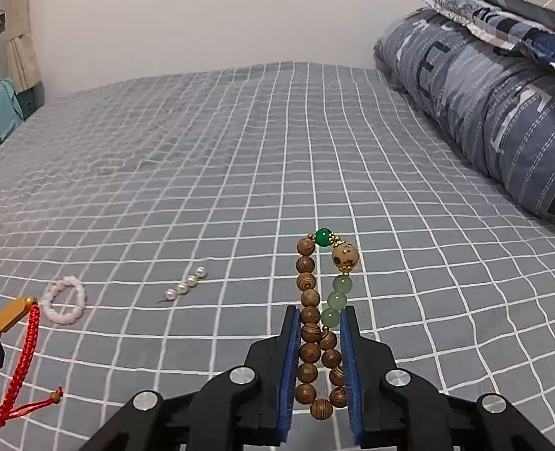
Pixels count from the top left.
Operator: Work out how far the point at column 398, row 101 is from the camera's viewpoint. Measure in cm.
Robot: Approximately 81.6 cm
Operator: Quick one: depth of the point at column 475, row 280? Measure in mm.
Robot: Approximately 294 mm
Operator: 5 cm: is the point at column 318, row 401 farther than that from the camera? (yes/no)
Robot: Yes
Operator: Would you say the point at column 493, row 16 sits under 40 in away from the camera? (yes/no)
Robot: Yes
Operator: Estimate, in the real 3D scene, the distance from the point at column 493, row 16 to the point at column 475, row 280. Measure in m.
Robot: Approximately 0.546 m
